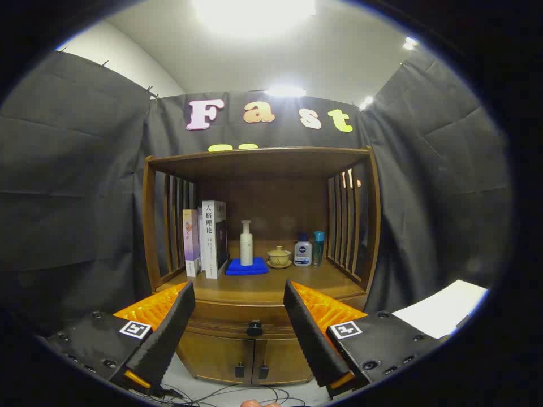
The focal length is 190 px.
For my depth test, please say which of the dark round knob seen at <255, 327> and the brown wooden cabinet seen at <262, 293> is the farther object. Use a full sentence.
In this photo, of the dark round knob seen at <255, 327> and the brown wooden cabinet seen at <262, 293>, the more distant one is the brown wooden cabinet.

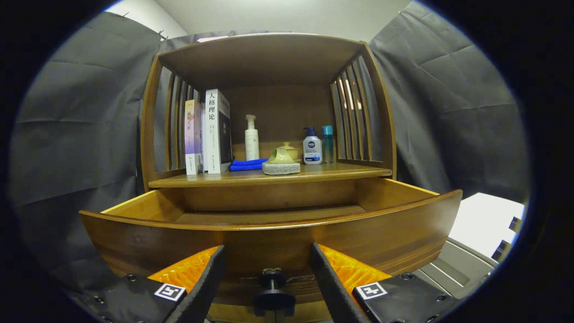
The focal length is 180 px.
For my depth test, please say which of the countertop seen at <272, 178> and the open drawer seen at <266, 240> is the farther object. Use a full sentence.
In this photo, of the countertop seen at <272, 178> and the open drawer seen at <266, 240>, the more distant one is the countertop.

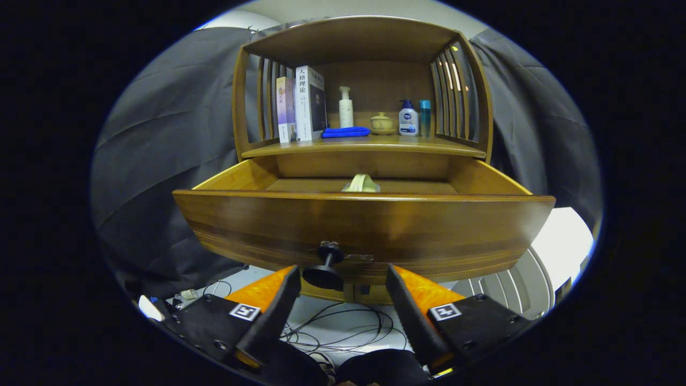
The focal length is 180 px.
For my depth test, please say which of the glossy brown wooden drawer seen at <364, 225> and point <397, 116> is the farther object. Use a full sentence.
In this photo, of the glossy brown wooden drawer seen at <364, 225> and point <397, 116>, the more distant one is point <397, 116>.

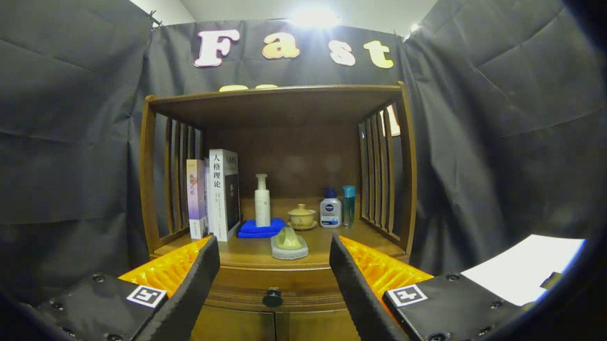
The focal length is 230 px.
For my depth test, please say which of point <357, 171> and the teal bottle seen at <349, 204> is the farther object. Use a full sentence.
In this photo, of point <357, 171> and the teal bottle seen at <349, 204>, the more distant one is point <357, 171>.

